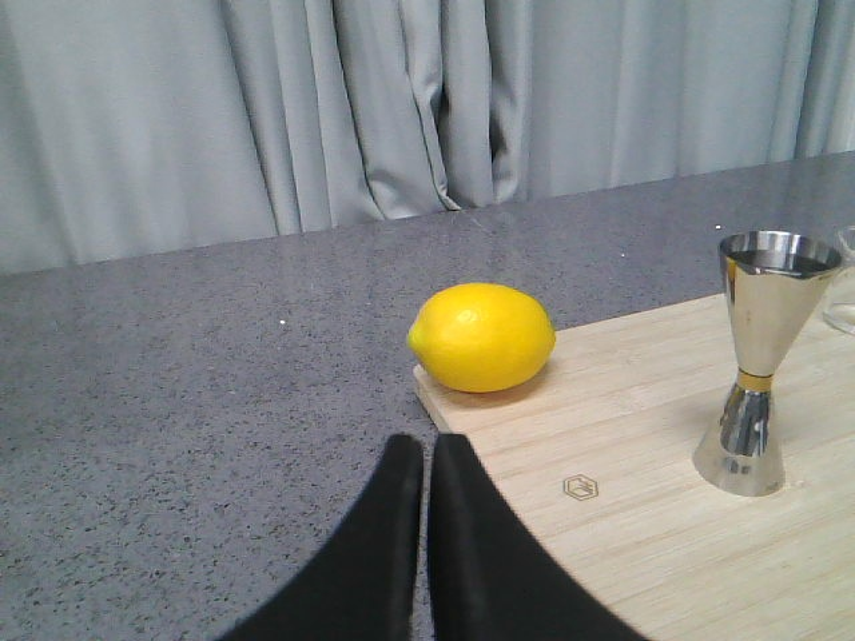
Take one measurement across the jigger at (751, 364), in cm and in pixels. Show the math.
Real size: about 12.3 cm
Edge pixels: (718, 487), (787, 232)
Size in the image = sqrt((787 - 718)^2 + (487 - 232)^2) = 264 px
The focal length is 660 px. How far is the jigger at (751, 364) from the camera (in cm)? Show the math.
Distance from the camera = focal length * real size / size in the image = 660 * 12.3 / 264 = 30.8 cm
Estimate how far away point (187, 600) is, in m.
0.293
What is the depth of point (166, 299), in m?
0.570
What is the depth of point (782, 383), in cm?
38.9
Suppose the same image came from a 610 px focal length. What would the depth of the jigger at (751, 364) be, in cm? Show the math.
Distance from the camera = focal length * real size / size in the image = 610 * 12.3 / 264 = 28.4 cm
